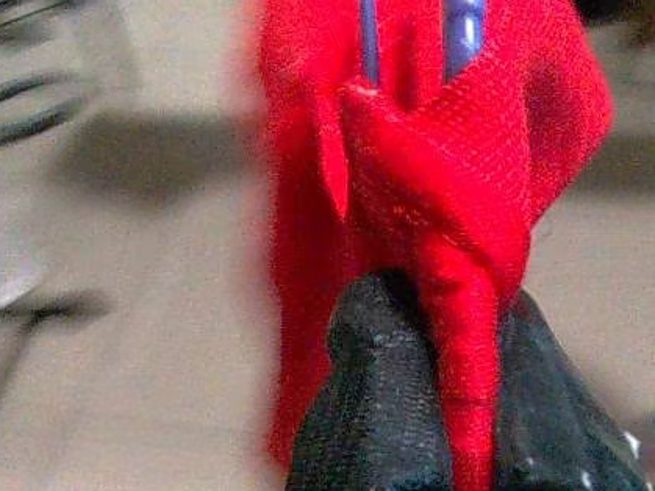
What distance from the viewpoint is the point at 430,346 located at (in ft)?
0.216

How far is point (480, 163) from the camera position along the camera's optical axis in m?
0.065

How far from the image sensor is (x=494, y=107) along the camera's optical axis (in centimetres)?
6.7

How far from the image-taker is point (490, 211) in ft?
0.212

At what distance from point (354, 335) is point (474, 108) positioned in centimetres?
2.8

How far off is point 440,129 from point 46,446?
3.615 feet

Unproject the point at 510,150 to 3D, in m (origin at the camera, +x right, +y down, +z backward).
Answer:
(0.020, -0.010, -0.067)

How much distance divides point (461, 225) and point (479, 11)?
0.111 ft

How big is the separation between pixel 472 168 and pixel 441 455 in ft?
0.095

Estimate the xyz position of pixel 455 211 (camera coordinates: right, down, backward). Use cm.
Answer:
(1.3, -0.3, -6.4)

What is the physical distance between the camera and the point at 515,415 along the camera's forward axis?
5.9 cm

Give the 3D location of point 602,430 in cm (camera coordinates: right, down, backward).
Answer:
(2.7, 1.8, -6.0)

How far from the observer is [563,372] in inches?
2.55

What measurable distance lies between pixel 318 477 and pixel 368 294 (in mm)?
21

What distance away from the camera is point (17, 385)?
3.574ft

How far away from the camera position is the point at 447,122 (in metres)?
0.066

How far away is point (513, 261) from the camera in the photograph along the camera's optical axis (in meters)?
0.066
